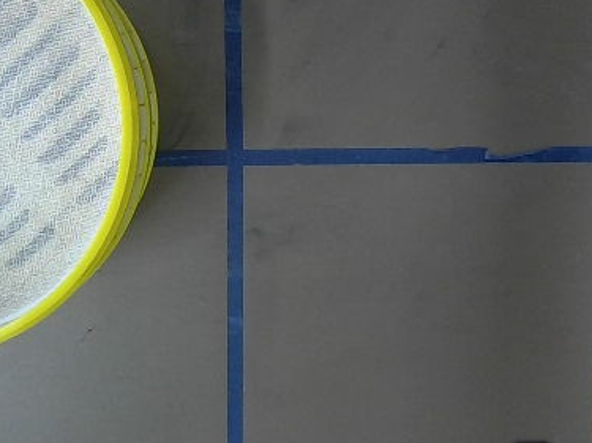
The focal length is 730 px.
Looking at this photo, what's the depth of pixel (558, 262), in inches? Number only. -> 18.6
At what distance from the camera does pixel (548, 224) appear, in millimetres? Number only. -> 468
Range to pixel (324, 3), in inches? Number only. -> 17.0
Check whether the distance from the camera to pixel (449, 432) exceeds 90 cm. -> No
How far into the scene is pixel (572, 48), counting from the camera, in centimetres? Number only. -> 44.9
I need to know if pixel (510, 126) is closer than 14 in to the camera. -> No
